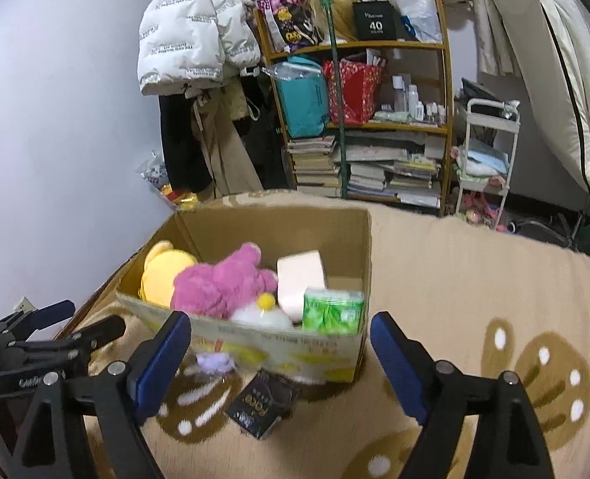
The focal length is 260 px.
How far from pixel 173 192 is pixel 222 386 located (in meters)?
1.04

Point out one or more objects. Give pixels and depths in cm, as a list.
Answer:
- loaded wooden shelf (365, 133): 96.5 cm
- cardboard box (266, 345): 19.1 cm
- black packet (260, 407): 20.5 cm
- pink plush (224, 284): 23.6 cm
- pale pink block (299, 277): 27.4 cm
- white cart (486, 154): 70.8 cm

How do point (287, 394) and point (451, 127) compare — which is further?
point (451, 127)

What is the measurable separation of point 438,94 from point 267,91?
0.79 metres

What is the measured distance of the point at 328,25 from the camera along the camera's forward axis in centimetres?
71.7

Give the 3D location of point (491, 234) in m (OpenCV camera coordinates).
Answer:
(0.346, -0.010, 0.358)

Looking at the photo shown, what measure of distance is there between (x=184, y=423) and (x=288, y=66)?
1.05 m

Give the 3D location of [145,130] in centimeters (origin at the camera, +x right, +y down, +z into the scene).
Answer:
(-71.0, -53.3, 101.1)

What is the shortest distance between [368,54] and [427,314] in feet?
2.89

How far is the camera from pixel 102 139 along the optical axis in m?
0.85

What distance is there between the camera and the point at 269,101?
1089 mm

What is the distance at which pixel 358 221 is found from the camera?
0.874ft

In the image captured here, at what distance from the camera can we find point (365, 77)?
0.78 meters

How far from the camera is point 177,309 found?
0.21 m

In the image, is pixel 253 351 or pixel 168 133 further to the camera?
pixel 168 133

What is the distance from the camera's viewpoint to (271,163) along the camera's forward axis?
1.17 metres

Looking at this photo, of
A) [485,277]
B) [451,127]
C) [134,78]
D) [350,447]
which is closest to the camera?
[350,447]

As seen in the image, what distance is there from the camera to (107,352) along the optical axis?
11.26 inches
